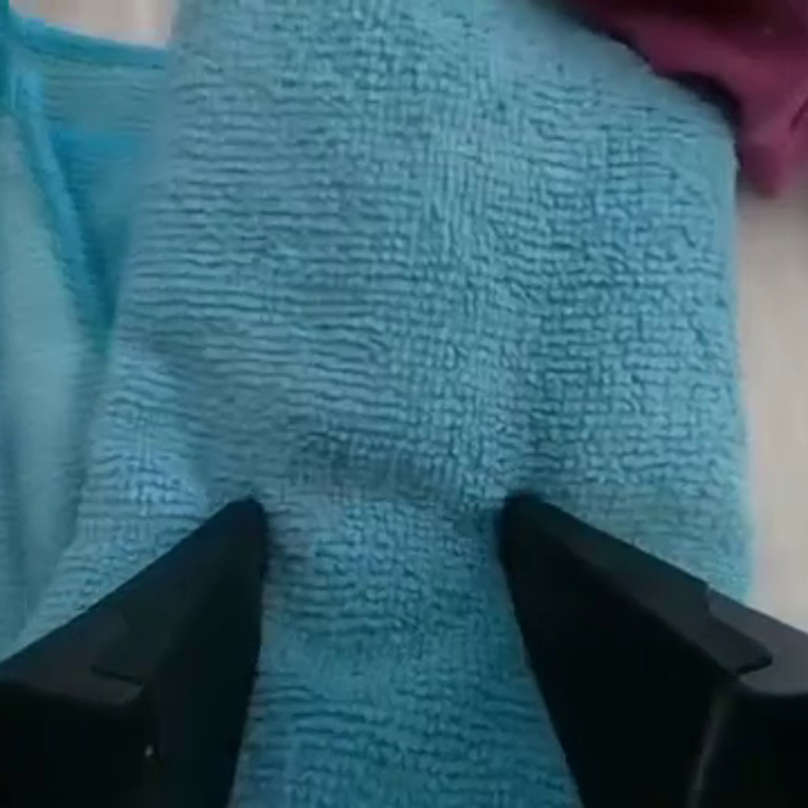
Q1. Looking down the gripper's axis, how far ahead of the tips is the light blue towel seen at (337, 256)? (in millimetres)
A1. 10 millimetres.

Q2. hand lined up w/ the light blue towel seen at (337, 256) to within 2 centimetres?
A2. No.

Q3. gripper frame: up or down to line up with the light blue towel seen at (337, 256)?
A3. Up.

